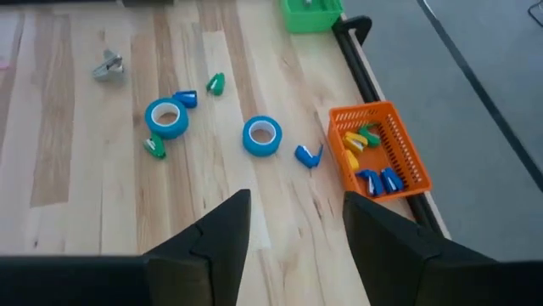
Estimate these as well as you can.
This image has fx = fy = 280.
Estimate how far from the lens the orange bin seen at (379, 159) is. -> Depth: 457 millimetres.
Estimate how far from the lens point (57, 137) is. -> Depth: 414 millimetres.
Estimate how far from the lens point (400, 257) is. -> Depth: 67 millimetres.
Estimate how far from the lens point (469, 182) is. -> Depth: 1457 millimetres.
